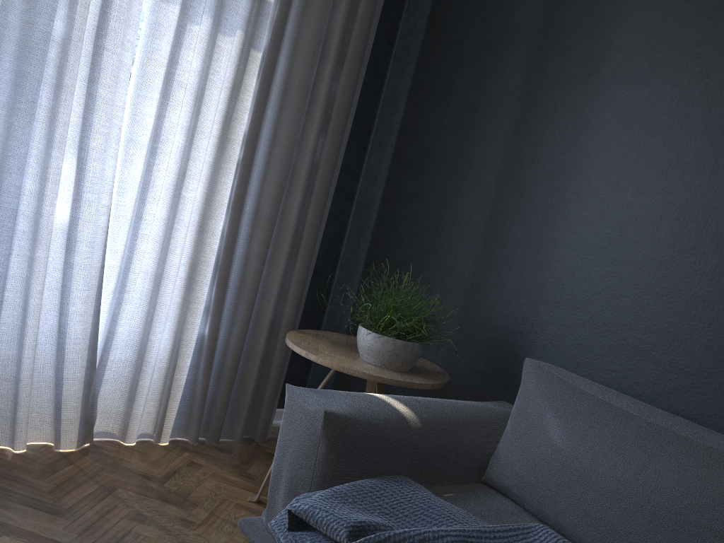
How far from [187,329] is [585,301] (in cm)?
148

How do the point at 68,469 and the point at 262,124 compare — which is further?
the point at 262,124

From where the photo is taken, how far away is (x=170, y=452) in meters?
2.45

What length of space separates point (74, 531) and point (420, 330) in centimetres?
120

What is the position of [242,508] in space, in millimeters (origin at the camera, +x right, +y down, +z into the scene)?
(-412, 781, 2156)

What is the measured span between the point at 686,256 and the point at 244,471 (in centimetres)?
174

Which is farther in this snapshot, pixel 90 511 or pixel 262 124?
pixel 262 124

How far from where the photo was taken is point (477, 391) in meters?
2.30

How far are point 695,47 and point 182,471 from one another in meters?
2.21

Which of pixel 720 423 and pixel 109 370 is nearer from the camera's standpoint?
pixel 720 423

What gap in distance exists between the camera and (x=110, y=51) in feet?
6.76

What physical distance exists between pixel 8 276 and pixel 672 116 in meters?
2.15

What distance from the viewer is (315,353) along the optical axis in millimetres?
2010

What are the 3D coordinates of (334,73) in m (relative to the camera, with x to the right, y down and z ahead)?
(-0.11, -0.85, 2.57)

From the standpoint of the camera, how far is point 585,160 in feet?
6.85

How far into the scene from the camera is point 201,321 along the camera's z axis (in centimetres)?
254

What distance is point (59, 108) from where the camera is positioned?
1.99 meters

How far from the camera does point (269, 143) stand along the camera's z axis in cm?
254

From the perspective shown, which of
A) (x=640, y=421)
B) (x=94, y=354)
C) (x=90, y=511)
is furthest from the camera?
(x=94, y=354)

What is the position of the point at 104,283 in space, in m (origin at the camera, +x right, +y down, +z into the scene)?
(-0.93, 0.01, 2.27)

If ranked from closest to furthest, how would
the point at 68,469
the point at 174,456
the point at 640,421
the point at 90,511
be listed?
the point at 640,421 → the point at 90,511 → the point at 68,469 → the point at 174,456

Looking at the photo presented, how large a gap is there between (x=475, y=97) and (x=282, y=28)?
2.64 feet

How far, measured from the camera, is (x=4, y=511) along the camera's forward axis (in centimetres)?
178
